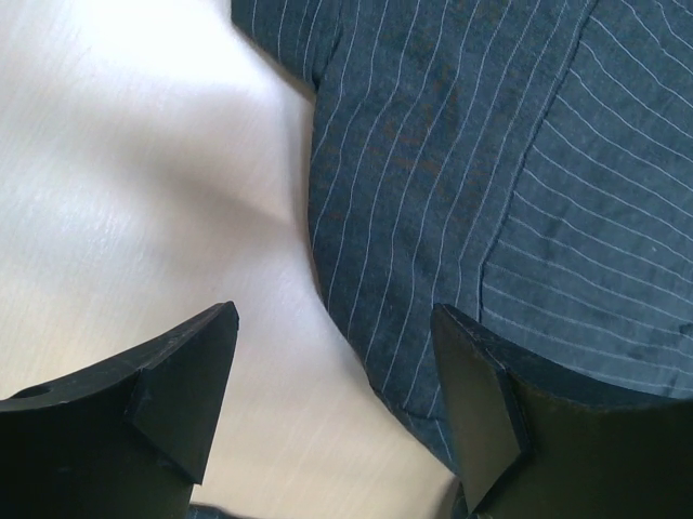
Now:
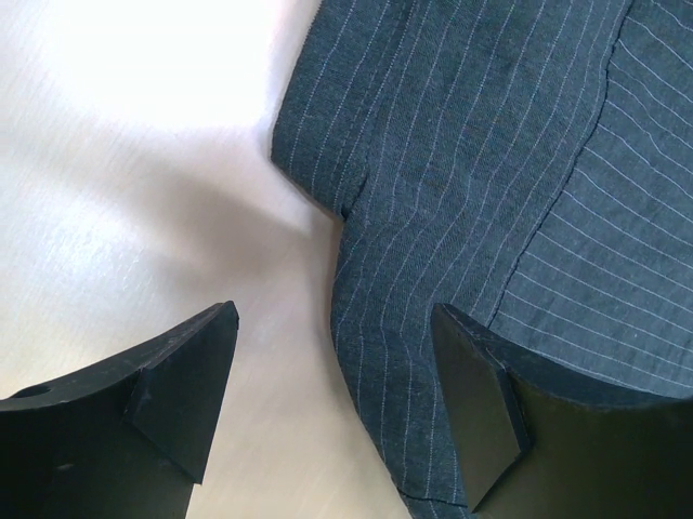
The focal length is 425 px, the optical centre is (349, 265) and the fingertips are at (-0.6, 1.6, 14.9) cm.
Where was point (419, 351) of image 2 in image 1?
[412, 262]
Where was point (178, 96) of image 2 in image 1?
out of view
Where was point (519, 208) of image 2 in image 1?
[521, 90]
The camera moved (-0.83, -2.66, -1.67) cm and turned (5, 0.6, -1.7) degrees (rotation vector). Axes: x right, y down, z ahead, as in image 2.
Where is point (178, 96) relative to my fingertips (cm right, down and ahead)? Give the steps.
In image 1: out of view, so can't triangulate
Depth ≈ 15.7 cm
Right of the camera = (x - centre x) × depth / focal length = (178 - 349) × 15.7 / 425 = -6.3 cm
Down from the camera = (y - centre y) × depth / focal length = (96 - 265) × 15.7 / 425 = -6.2 cm
Offset = (right, down, depth) - fingertips = (-6.3, -6.2, 15.7) - (-0.6, 1.6, 14.9) = (-5.7, -7.8, 0.8) cm
Between the fingers? no
